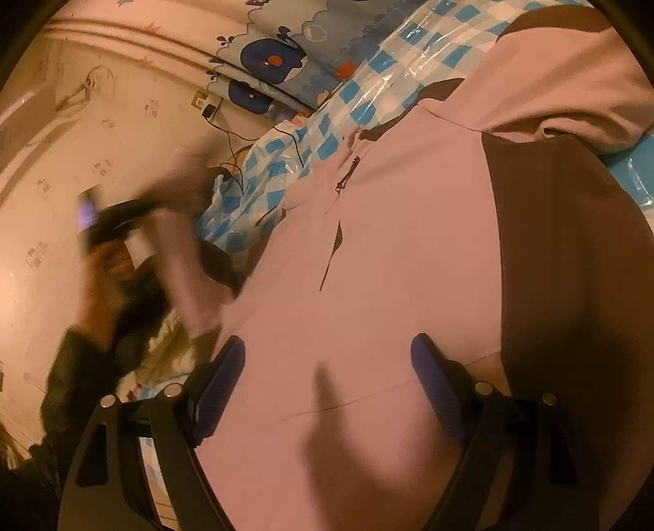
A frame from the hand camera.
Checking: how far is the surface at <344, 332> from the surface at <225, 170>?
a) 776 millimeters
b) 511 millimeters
a)
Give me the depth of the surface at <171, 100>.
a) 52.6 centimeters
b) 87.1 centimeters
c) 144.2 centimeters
b)
